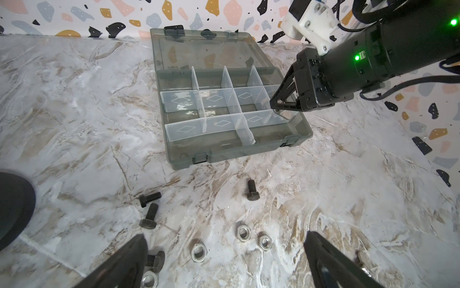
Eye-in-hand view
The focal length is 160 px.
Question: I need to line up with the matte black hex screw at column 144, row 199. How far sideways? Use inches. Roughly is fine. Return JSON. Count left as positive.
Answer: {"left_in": 5}

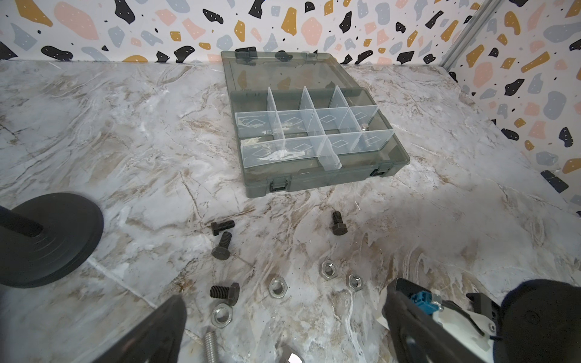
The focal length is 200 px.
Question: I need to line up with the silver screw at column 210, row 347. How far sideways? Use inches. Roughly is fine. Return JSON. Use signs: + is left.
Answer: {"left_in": 3}

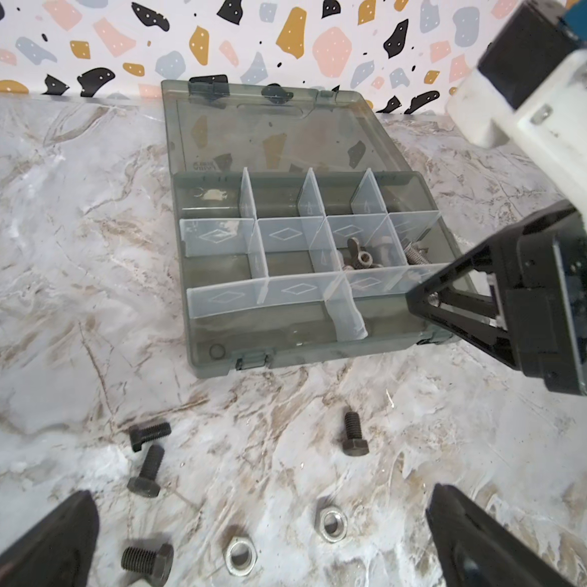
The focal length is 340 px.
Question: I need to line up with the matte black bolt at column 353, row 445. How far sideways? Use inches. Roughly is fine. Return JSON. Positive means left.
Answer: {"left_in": -3}

